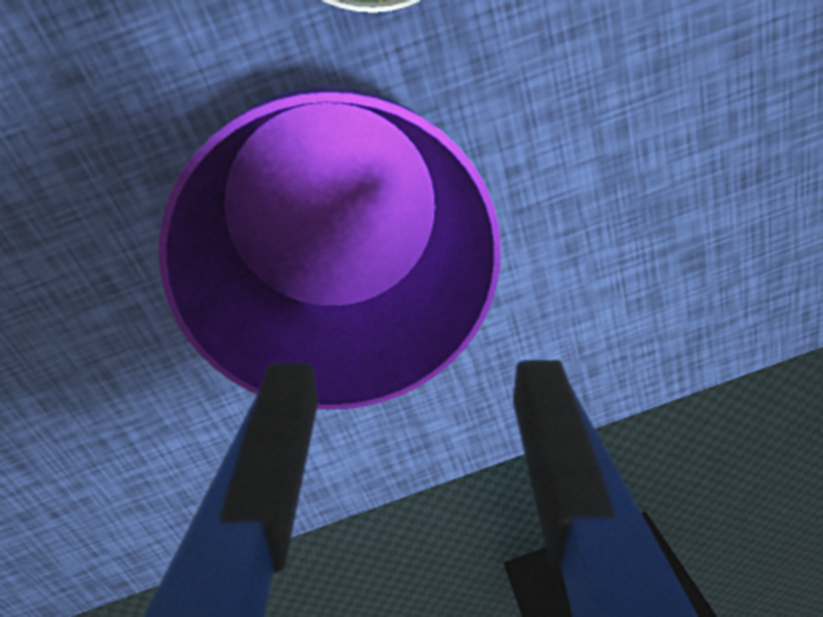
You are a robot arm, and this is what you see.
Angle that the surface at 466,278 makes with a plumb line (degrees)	3
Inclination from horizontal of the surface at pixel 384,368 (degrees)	88
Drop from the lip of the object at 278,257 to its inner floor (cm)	7
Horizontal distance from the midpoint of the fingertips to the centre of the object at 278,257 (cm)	2
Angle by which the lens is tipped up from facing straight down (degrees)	28
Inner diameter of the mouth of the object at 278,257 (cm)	12
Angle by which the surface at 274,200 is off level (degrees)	0
